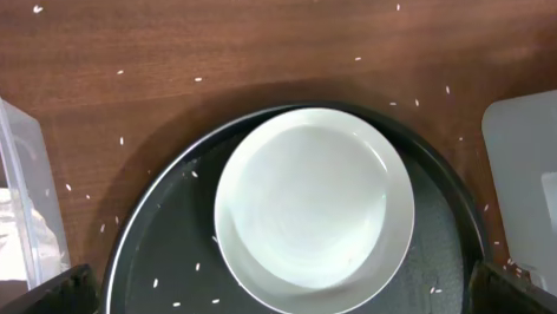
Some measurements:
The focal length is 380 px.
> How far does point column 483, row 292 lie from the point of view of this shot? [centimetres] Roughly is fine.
~9 cm.
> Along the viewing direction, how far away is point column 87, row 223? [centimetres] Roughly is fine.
~33 cm.
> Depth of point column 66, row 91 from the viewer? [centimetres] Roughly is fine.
~33 cm.
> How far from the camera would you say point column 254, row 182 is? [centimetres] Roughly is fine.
~35 cm.
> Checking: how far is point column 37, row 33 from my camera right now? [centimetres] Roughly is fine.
~33 cm.
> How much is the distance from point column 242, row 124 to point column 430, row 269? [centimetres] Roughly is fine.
~24 cm.
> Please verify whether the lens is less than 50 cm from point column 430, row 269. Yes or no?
Yes.
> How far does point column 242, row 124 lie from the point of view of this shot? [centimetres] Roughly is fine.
~35 cm.
